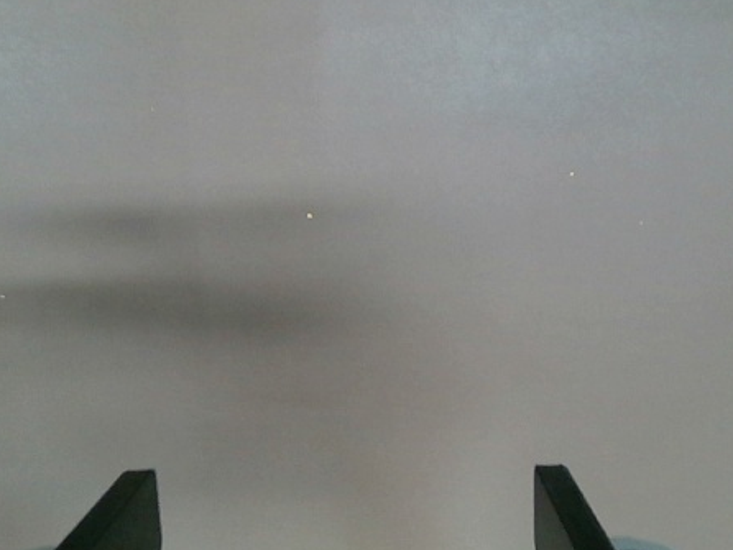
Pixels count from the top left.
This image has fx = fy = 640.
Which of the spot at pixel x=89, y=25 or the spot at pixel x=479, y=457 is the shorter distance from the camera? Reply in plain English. I'd say the spot at pixel x=89, y=25.
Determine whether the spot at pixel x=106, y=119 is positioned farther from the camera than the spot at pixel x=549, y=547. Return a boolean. true
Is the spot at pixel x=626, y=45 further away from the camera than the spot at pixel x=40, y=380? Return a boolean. false
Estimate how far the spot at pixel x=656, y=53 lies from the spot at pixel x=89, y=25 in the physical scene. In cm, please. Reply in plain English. I get 50.5 centimetres.
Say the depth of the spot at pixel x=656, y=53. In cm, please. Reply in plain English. 54.2 centimetres.
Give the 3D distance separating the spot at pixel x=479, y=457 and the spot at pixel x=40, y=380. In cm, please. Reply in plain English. I'd say 45.4 centimetres.
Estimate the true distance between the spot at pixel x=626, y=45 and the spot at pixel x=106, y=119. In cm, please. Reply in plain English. It's about 47.5 centimetres.
